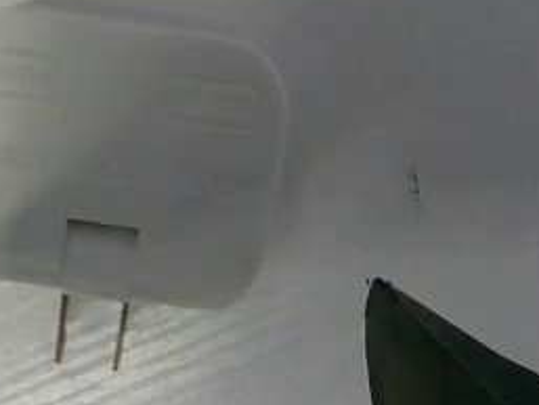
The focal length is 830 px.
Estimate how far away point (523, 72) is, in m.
0.17
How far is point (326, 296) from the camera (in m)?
0.18
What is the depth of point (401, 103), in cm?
17.1
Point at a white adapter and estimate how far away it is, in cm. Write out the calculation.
Position in the image: (118, 143)
Opposite edges: (88, 293), (133, 22)
Size in the image = sqrt((133 - 88)**2 + (293 - 22)**2) = 275 px
True size ~ 5.5 cm
Depth = focal length * true size / size in the image = 830 * 5.5 / 275 = 16.6 cm
